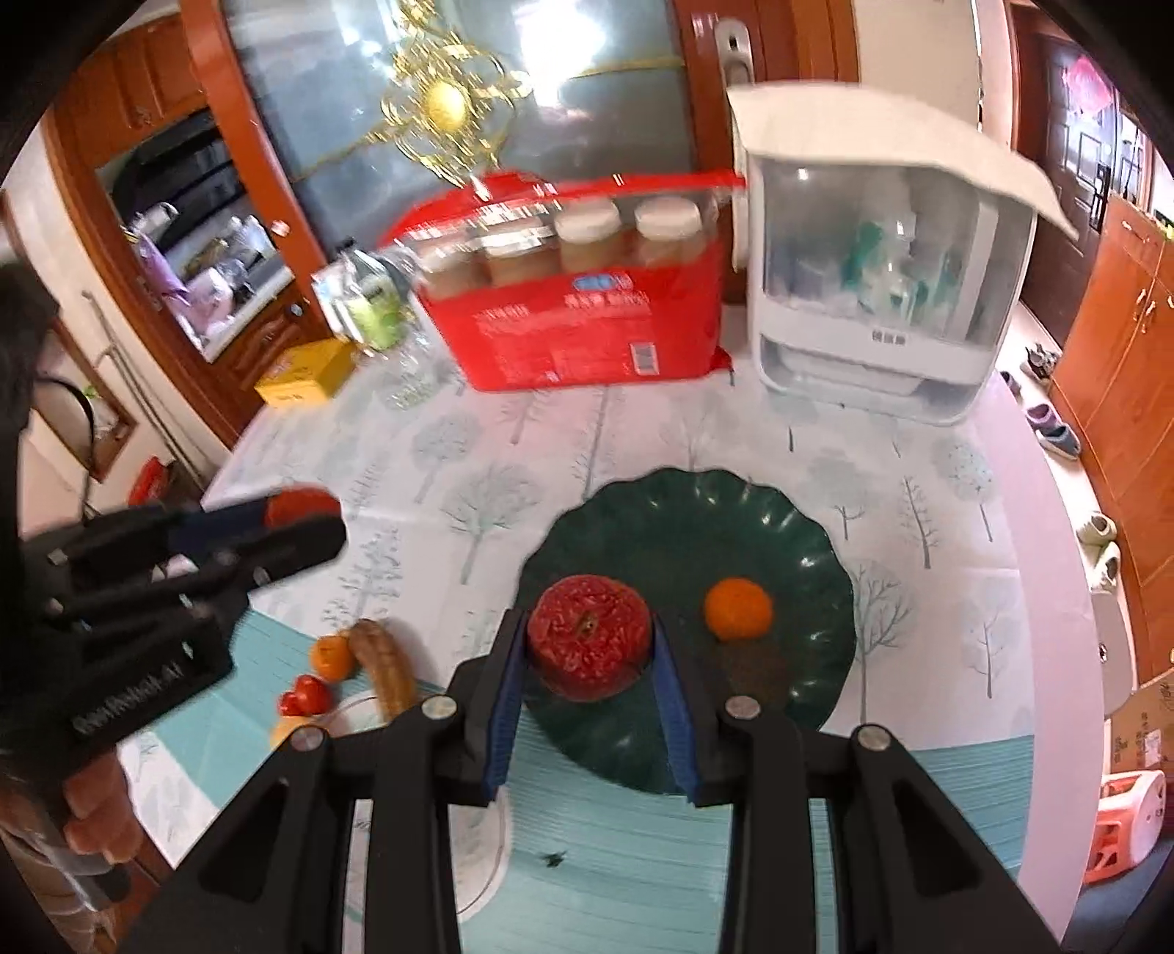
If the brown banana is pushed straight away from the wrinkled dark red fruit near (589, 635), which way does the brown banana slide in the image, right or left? left
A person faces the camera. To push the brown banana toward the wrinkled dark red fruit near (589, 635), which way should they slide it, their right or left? left
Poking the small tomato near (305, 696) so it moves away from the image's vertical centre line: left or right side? right
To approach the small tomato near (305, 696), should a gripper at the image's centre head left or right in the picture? left
